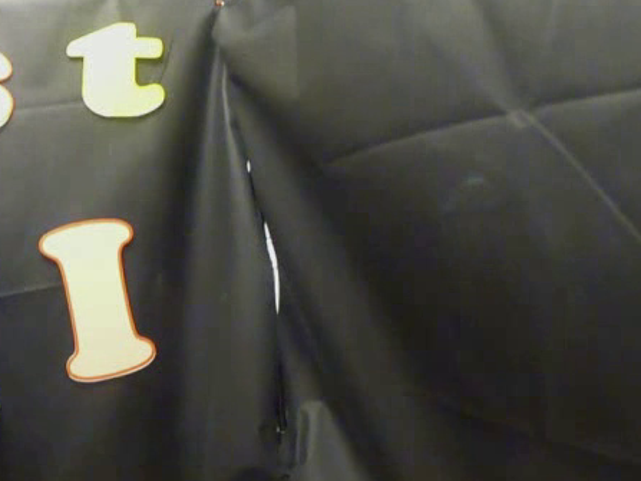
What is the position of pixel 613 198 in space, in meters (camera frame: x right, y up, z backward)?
(0.267, 0.057, -0.362)

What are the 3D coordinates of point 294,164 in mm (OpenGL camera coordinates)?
(-40, 148, -782)

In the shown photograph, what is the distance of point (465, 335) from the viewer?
20.32 inches

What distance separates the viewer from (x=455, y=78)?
1.623 ft

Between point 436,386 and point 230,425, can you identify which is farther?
point 230,425

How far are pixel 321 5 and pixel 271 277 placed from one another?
568mm

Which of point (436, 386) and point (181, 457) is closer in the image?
point (436, 386)

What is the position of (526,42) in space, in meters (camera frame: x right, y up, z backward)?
(0.223, 0.243, -0.414)

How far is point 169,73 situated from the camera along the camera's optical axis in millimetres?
905

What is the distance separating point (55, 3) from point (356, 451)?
1.222 m

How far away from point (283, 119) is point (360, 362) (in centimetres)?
47.4

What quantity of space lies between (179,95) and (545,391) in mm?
877

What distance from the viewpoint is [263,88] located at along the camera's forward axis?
0.827 m

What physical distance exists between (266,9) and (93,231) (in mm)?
603

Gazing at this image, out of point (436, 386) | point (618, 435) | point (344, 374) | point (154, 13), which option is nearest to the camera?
point (618, 435)

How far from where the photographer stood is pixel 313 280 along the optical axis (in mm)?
763

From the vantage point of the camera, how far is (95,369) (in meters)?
0.676

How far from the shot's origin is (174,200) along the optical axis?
0.846 meters

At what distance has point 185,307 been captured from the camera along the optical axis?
0.820 metres

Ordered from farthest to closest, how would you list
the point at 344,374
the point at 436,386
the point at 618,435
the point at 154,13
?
the point at 154,13 > the point at 344,374 > the point at 436,386 > the point at 618,435

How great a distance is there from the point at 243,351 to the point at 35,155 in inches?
22.23

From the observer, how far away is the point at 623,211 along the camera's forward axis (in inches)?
13.97

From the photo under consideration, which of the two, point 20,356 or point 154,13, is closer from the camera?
point 20,356
